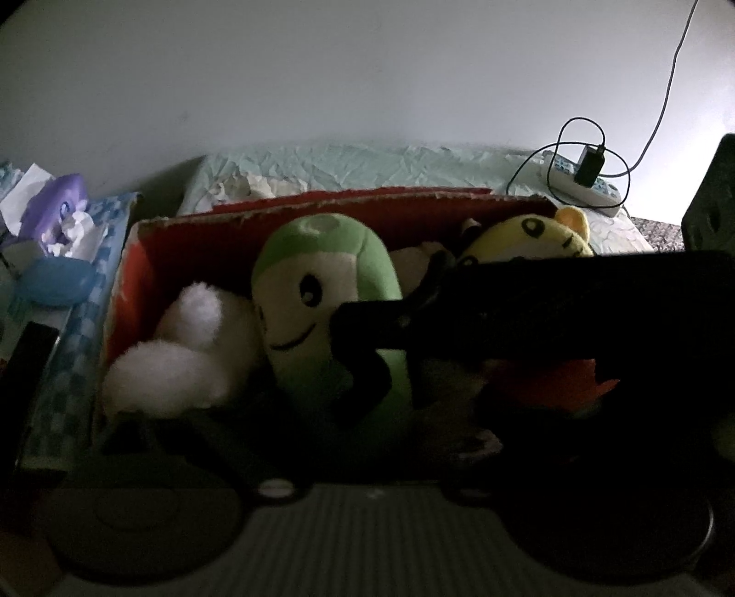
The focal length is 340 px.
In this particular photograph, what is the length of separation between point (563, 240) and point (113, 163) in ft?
2.098

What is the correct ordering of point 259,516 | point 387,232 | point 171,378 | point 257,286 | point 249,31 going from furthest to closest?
point 249,31
point 387,232
point 257,286
point 171,378
point 259,516

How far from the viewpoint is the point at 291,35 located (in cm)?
35.8

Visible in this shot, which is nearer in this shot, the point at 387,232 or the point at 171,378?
the point at 171,378

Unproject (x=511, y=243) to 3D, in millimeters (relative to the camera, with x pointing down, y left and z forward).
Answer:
(-38, -82, 199)

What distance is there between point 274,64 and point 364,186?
23.6 centimetres

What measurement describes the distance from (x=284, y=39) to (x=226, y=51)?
3.35 inches

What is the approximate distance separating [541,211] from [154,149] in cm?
55.8

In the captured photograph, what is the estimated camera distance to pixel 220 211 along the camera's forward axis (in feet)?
0.567

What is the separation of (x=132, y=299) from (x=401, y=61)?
493 millimetres

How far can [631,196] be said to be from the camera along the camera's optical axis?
75.5cm

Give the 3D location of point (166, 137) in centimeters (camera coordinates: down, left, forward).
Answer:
(-26.8, 34.0, 41.8)

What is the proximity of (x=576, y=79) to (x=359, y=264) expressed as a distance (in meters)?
0.659

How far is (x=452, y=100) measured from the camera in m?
0.493

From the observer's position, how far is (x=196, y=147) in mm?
451

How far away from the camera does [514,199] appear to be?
0.738 ft

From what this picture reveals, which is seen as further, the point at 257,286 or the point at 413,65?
the point at 413,65

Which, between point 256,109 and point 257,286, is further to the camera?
point 256,109

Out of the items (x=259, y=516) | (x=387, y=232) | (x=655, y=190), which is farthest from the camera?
(x=655, y=190)

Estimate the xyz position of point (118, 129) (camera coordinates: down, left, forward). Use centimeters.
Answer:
(-28.2, 41.7, 37.2)

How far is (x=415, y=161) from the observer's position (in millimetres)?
504

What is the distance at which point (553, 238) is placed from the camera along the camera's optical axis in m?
0.188

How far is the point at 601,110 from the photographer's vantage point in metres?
0.530
